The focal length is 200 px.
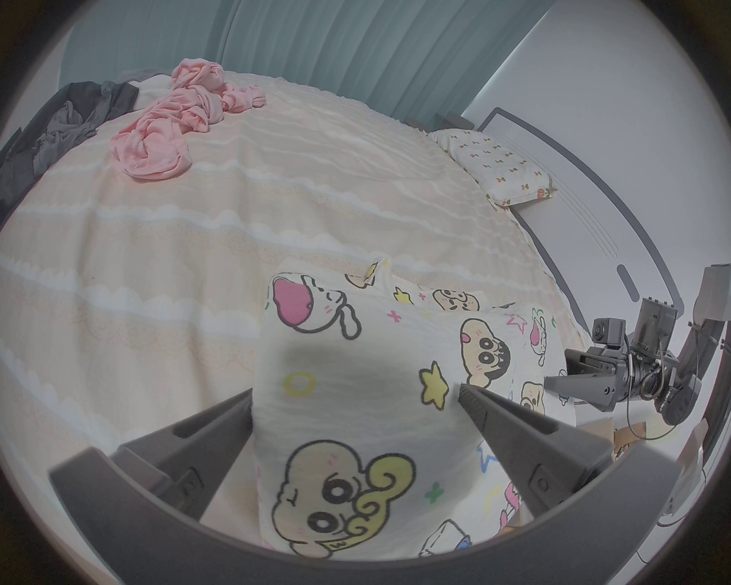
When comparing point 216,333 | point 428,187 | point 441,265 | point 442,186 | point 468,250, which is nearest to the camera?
point 216,333

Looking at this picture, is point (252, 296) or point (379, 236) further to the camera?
point (379, 236)

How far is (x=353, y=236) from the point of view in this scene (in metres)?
0.184

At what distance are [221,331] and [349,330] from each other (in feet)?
0.251

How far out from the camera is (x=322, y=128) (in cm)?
31.5

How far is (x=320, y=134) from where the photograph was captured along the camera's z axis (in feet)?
0.974

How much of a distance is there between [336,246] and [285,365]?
0.118 m

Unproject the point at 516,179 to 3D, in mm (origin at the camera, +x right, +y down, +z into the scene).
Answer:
(656, -488, 645)

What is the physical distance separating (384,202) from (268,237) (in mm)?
161

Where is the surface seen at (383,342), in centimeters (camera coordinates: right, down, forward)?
(0.9, 2.3, 9.1)

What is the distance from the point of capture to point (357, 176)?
9.75 inches

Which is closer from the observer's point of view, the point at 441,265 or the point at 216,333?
the point at 216,333

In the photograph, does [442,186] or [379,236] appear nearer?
[379,236]

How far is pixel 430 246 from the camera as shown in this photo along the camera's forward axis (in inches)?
9.44

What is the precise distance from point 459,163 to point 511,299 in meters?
0.833

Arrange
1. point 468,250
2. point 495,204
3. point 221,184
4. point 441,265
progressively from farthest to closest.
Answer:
point 495,204
point 468,250
point 441,265
point 221,184

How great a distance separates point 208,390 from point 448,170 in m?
0.789

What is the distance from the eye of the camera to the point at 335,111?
46.9cm

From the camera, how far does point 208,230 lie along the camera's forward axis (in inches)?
4.75

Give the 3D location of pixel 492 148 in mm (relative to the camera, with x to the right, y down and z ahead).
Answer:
(684, -766, 787)

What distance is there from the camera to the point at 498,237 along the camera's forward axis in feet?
1.388

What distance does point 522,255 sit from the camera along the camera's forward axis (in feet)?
1.549

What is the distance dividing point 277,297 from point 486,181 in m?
0.924
